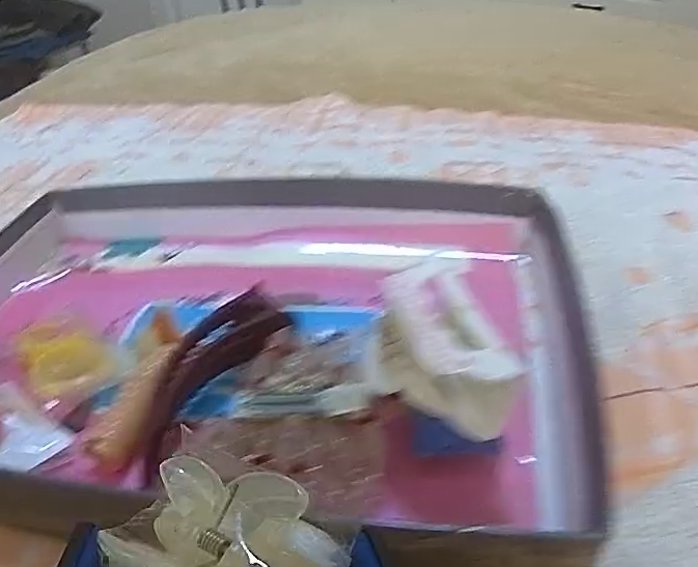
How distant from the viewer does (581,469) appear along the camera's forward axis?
0.193m

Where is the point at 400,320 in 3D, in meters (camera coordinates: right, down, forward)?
(0.017, 0.012, 0.213)

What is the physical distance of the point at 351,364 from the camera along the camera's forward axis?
0.222m

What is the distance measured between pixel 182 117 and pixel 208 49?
502mm

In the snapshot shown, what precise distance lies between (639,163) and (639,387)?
0.283 metres

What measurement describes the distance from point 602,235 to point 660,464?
0.578 feet

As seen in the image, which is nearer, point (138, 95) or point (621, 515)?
point (621, 515)

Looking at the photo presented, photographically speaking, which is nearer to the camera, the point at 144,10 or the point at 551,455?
the point at 551,455

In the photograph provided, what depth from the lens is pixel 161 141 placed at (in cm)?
55.8

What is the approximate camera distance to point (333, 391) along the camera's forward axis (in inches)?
8.16

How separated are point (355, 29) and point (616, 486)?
106.2 cm

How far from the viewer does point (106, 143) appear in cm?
57.8

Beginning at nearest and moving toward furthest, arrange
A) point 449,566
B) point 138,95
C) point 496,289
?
point 449,566
point 496,289
point 138,95

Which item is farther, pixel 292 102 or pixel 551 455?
pixel 292 102

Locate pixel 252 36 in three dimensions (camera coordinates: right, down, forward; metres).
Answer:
(-0.164, -0.473, 1.140)

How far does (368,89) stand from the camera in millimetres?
680

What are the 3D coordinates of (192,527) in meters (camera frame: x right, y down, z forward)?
(-0.027, 0.044, 0.106)

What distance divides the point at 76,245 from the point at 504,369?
303 mm

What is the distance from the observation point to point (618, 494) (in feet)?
0.673

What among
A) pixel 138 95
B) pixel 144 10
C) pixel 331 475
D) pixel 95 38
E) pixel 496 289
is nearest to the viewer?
pixel 331 475

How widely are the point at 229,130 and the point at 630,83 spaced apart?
53.2 cm

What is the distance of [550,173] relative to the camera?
43.3 centimetres

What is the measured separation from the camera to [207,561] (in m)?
0.101
